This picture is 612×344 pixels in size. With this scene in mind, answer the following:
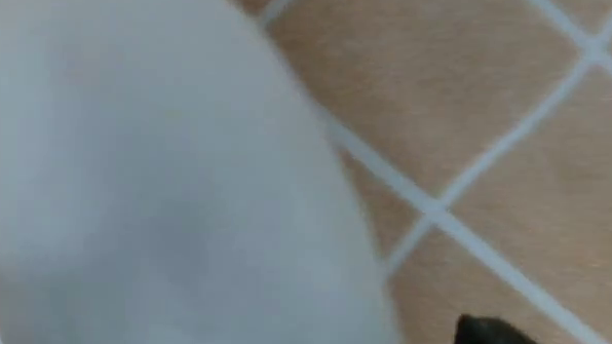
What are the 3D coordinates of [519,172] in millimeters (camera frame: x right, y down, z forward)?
(41, 0, 188)

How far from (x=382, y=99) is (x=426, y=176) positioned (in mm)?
18

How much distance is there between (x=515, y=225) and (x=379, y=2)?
0.052m

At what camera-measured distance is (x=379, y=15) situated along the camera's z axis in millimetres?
175

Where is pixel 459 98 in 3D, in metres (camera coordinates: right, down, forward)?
(0.029, -0.014, 0.182)

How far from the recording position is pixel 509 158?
0.187m

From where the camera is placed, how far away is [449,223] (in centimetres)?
18.6

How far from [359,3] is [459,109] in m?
0.028

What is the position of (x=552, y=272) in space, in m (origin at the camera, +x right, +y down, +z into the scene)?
(0.049, 0.020, 0.194)

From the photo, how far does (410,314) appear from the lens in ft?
0.615

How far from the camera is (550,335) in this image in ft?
0.648

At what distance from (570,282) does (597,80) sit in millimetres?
41

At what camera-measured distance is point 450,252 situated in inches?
7.36

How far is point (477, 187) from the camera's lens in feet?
0.611

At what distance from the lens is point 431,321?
189 millimetres

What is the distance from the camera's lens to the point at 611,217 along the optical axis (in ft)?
0.640
